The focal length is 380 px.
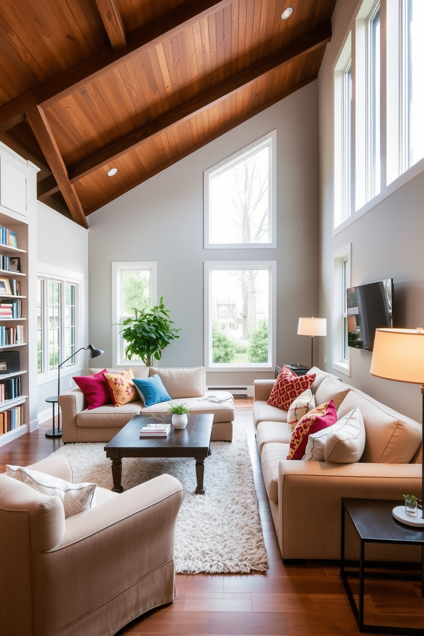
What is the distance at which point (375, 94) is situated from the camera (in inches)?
145

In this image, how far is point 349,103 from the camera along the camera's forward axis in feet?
15.2

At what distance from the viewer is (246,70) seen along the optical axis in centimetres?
524

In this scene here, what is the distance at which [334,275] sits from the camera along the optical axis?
520 centimetres

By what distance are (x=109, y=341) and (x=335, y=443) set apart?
199 inches

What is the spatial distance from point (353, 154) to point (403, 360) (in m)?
3.21

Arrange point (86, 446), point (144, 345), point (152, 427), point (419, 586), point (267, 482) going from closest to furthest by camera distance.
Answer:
point (419, 586)
point (267, 482)
point (152, 427)
point (86, 446)
point (144, 345)

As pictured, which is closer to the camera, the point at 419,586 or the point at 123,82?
the point at 419,586

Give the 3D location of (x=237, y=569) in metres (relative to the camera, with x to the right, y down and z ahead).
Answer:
(0.14, 1.36, 2.04)

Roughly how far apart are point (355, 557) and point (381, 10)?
165 inches

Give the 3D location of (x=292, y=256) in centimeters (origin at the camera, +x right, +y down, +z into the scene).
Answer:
(134, -103, 629)

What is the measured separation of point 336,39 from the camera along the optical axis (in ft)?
16.1

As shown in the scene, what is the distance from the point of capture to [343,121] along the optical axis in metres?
4.83

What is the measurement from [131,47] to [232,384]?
475cm

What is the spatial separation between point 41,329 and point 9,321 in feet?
2.43

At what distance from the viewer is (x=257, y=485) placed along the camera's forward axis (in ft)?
9.96

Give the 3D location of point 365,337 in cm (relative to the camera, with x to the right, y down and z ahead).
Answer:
(147, 18, 361)

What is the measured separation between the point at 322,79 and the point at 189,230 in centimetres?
307

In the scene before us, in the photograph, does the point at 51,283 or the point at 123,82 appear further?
the point at 51,283

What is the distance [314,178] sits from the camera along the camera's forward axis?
20.5ft

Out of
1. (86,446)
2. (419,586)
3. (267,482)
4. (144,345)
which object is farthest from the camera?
(144,345)

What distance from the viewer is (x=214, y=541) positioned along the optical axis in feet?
7.46

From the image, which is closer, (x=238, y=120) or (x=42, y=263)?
(x=42, y=263)
